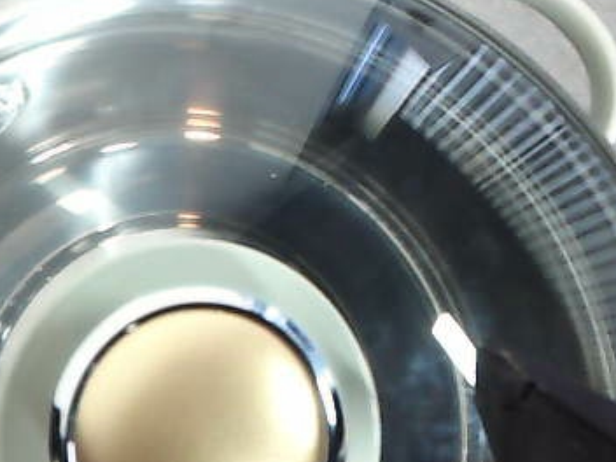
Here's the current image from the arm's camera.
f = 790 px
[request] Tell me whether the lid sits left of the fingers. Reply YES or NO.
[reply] YES.
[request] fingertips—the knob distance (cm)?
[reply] approx 1.0 centimeters
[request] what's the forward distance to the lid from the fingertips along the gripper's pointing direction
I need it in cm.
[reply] 10.7 centimeters in the pointing direction.
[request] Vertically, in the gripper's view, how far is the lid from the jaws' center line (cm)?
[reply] Roughly 1.2 centimeters up.
